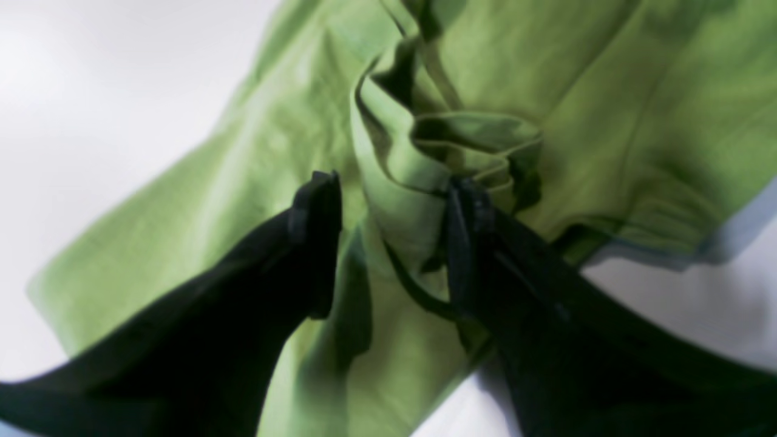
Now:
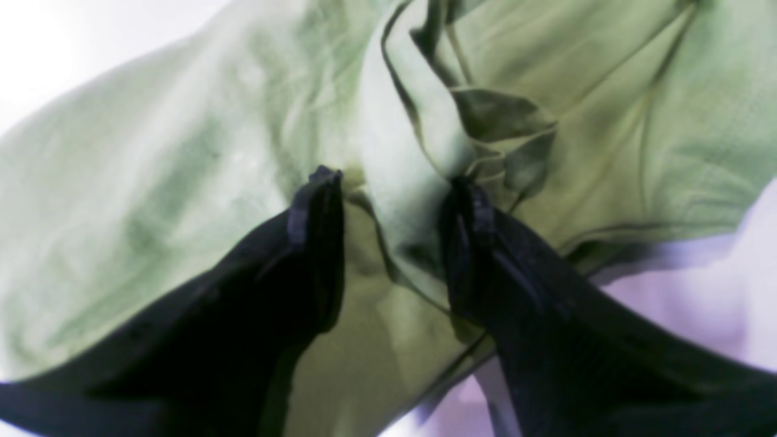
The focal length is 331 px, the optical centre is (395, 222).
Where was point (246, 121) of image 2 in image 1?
[279, 180]
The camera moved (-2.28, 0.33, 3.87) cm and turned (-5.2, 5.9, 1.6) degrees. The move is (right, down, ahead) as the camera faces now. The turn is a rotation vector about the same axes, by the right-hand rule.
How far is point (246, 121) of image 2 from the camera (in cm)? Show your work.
In image 1: (279, 180)
Lens distortion: small
Without the rotation = (279, 180) rotated by (5.2, -5.9, -1.6) degrees = (235, 150)
Shift in y = 150 - 121 = 29 px
Pixels from centre = 150 - 222 = -72 px
Depth = (focal length × move down - pixels from centre × move ahead) / shift = (331 × 0.33 - (-72) × 3.87) / 29 = (109.23 - (-278.64)) / 29 = 387.87 / 29 = 13.4 cm
